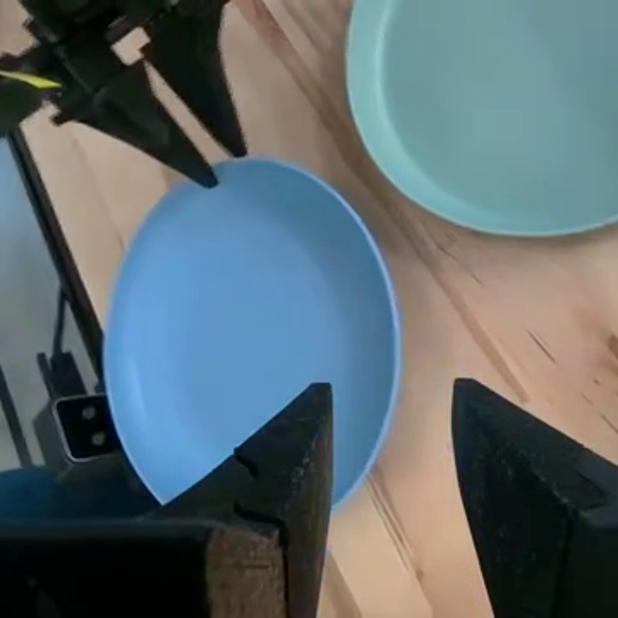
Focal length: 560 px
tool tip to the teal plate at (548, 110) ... 18.7 centimetres
